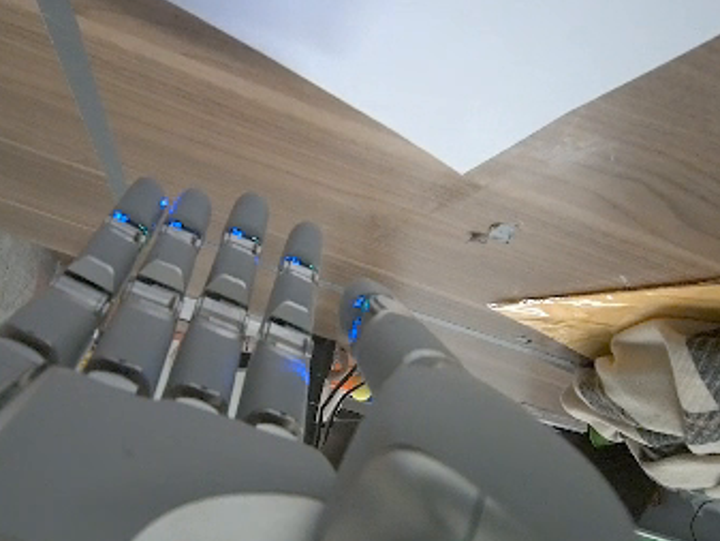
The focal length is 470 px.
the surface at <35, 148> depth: 342 mm.
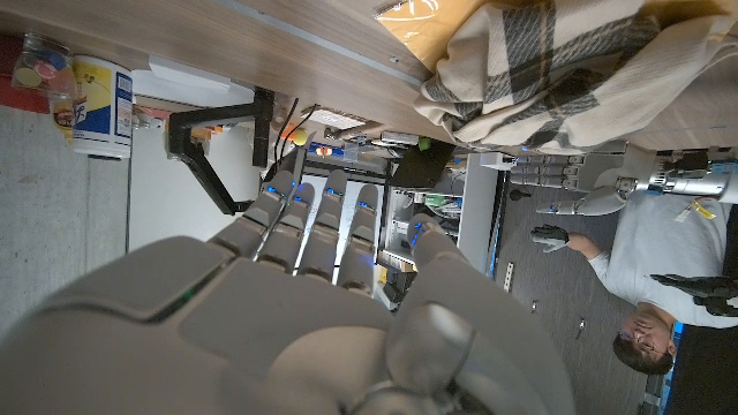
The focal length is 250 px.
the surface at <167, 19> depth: 351 mm.
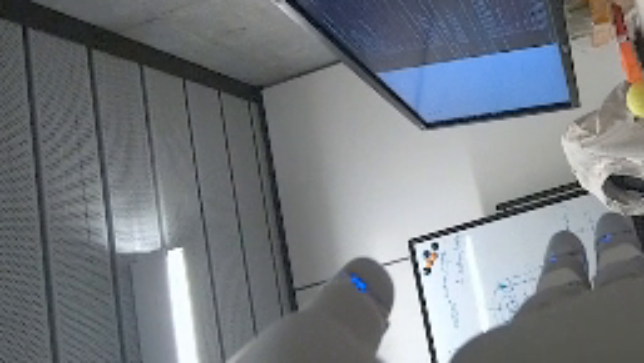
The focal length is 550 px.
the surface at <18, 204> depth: 1728 mm.
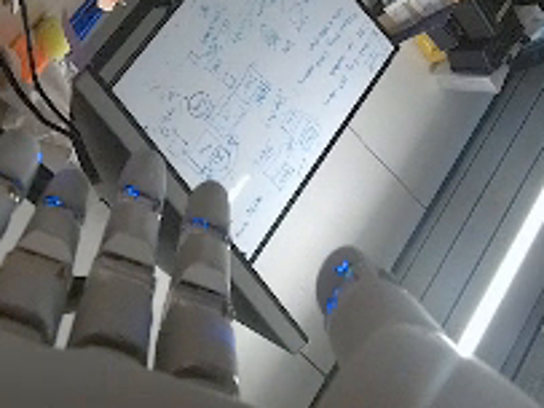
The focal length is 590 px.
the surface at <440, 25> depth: 2834 mm.
